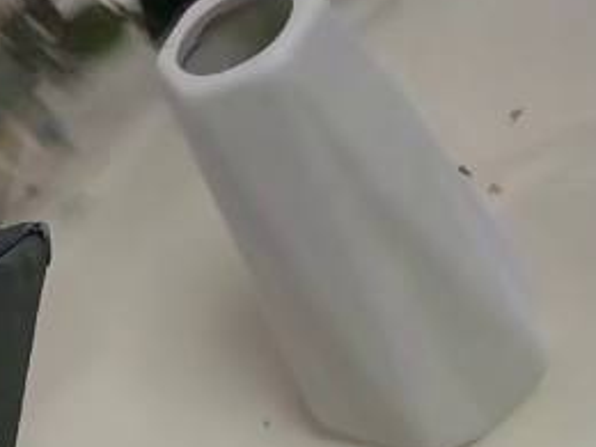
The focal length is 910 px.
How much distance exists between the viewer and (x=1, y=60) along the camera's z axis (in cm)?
39.9

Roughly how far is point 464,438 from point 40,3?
280 millimetres

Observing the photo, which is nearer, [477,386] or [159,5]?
[477,386]

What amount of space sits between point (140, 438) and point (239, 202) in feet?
0.480

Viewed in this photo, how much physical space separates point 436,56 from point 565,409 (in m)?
0.182

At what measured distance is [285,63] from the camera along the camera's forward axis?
0.638 feet

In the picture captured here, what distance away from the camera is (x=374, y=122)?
0.216 m

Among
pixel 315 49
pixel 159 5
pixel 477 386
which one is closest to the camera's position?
pixel 315 49

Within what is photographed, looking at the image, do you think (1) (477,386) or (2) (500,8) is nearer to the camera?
(1) (477,386)

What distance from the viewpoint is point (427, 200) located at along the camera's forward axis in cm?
23.4

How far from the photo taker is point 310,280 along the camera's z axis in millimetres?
229

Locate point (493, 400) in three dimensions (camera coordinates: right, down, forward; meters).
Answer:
(0.057, 0.052, 0.269)

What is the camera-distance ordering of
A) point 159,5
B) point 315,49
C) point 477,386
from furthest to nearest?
point 159,5 > point 477,386 > point 315,49

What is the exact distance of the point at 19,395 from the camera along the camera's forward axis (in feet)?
0.301

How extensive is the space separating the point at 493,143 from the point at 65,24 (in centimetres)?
20.5

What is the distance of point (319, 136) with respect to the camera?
206 millimetres

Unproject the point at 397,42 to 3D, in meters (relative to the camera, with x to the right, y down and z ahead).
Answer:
(0.046, -0.084, 0.417)

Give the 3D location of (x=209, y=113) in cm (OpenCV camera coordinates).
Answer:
(-2.0, -2.5, 20.1)

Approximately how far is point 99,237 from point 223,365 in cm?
10.7

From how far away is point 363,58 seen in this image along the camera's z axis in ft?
0.699

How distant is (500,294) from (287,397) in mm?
90

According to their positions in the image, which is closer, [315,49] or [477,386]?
[315,49]

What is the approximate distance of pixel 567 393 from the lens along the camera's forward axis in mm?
273
